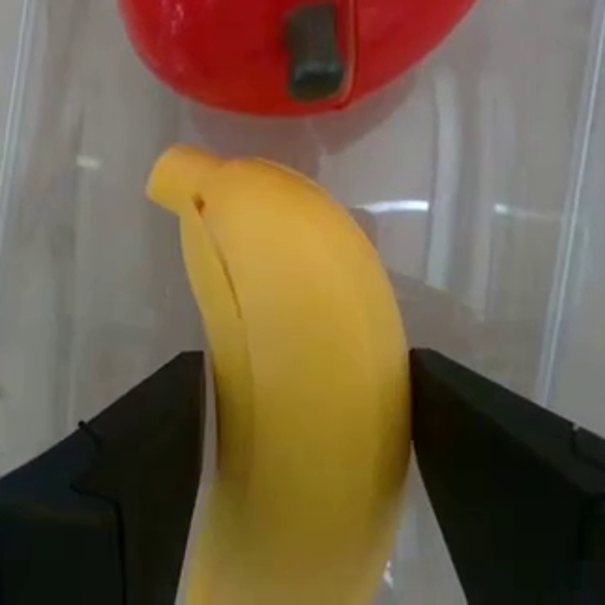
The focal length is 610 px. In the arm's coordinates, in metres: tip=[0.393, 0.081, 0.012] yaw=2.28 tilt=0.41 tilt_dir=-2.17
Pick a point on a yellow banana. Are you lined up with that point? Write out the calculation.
Yellow banana: at (298, 287)
Spot straight below the gripper: (305, 375)
Gap right in the picture ≈ -0.001 m
Gap up in the picture ≈ 0.016 m
Picture right, in the arm's axes = (cos(yaw), sin(yaw)) = (cos(2.28), sin(2.28)) = (-0.651, 0.759)
Picture up, in the arm's axes = (-sin(yaw), cos(yaw)) = (-0.759, -0.651)
Move = gap right × picture right + gap up × picture up = -0.001 × (-0.651, 0.759) + 0.016 × (-0.759, -0.651) = (-0.011, -0.011) m
Goal = tip + move = (0.393, 0.081) + (-0.011, -0.011) = (0.382, 0.070) m
Distance to move = √((-0.011)² + (-0.011)²) = 0.016 m
Lined up (within 0.02 m)? 0.016 < 0.02, so yes
